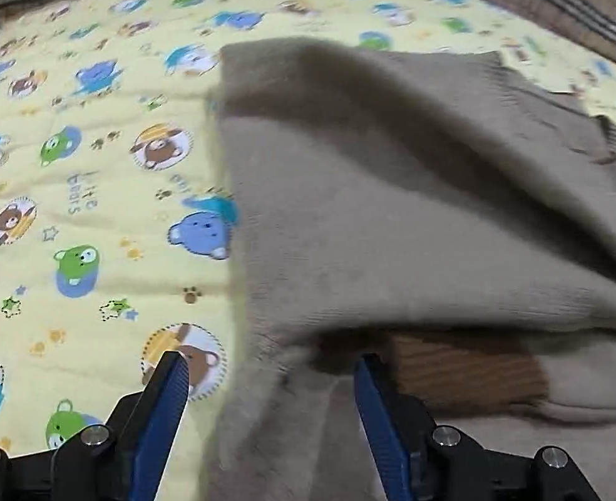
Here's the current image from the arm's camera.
Between point (243, 321) and point (234, 189), how far is it (inches)? Answer in a sentence. A string stretched from point (234, 189) to point (243, 321) would measure 2.4 inches.
Need to know if point (354, 36) is further from the camera than point (243, 321). (Y/N) Y.
please estimate depth for point (408, 430)
I need it in inches. Answer in a sentence. The camera depth at point (408, 430) is 3.1 inches.
Which is farther from the spot the photo was taken from, point (491, 100) or point (234, 189)? Answer in a sentence. Comparing point (234, 189) and point (491, 100), the more distant object is point (491, 100).
What's the distance from my viewpoint to point (337, 49) (inches)? Answer in a sentence. By my estimate, point (337, 49) is 6.9 inches from the camera.
Between point (337, 49) and point (408, 430), what's the distance (inches)? Answer in a sentence. The real-world distance between point (337, 49) and point (408, 430) is approximately 6.7 inches.
distance point (491, 100) and point (71, 91)
I need it in inches. Answer in a sentence. Measured point to point, point (491, 100) and point (71, 91) are 10.8 inches apart.
